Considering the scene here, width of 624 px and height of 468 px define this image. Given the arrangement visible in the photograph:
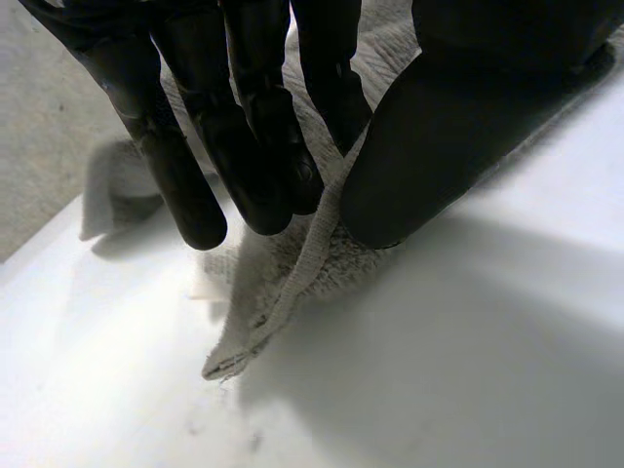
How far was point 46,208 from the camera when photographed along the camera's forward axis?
0.568 metres

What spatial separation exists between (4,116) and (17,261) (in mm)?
198

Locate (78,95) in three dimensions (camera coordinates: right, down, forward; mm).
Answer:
(-341, -207, 552)

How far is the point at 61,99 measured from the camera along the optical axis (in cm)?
54.3

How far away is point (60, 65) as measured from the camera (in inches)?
20.98

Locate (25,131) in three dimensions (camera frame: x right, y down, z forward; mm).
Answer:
(-402, -149, 531)

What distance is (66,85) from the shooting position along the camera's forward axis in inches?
21.34

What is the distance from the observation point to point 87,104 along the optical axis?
0.561 metres

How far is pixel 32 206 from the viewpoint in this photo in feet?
1.833

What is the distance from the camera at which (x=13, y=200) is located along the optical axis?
54.5 cm

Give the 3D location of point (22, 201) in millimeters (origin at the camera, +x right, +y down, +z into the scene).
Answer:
(-422, -52, 551)

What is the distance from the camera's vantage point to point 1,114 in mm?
513

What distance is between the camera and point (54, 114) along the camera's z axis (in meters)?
0.543
